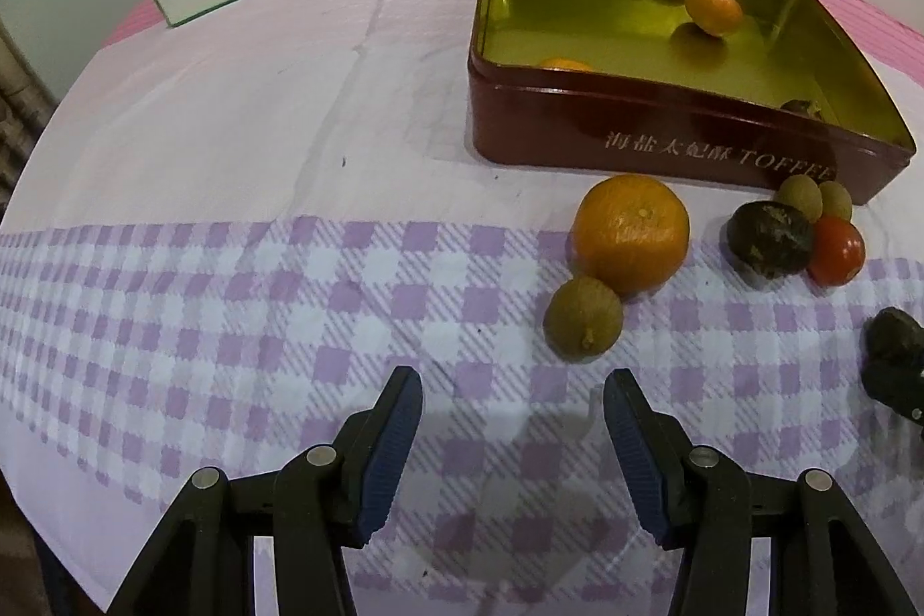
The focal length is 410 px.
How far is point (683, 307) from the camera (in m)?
0.148
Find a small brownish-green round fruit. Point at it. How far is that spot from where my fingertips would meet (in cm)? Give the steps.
Where the fingertips would meet: pixel (509, 376), depth: about 13.1 cm
Small brownish-green round fruit: pixel (584, 315), depth: about 12.5 cm
Ahead = object depth - fingertip depth = 12.5 - 13.1 = -0.6 cm
Right of the fingertips: about 2.3 cm
Down from the fingertips: about -2.0 cm
Distance = sqrt(ahead^2 + right^2 + down^2) = sqrt((-0.6)^2 + 2.3^2 + (-2.0)^2) = 3.1 cm
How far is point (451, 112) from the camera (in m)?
0.182
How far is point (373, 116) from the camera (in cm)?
18.1
